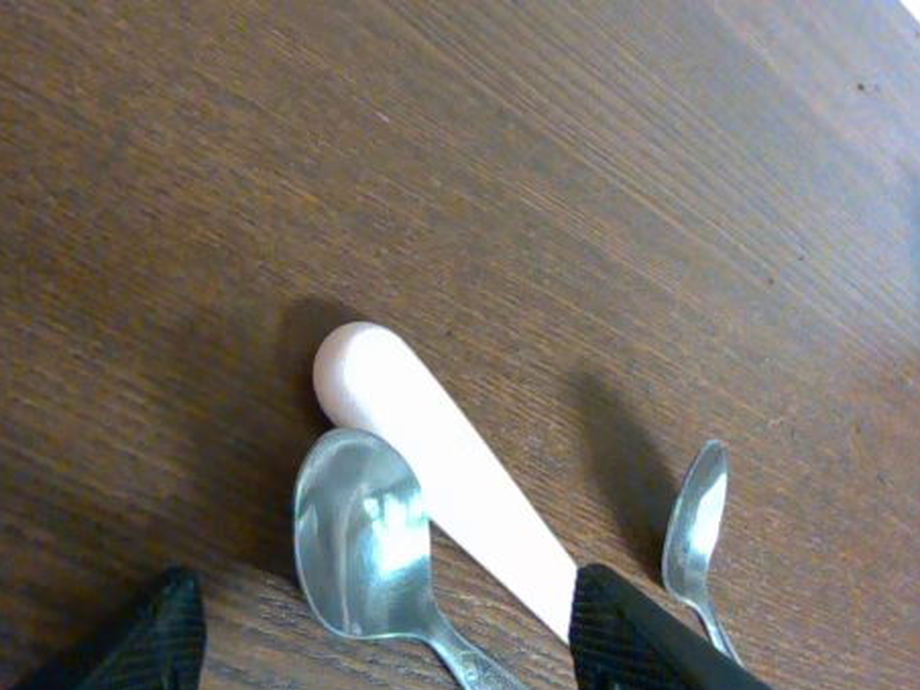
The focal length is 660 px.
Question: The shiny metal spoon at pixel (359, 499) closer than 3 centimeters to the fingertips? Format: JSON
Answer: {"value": true}

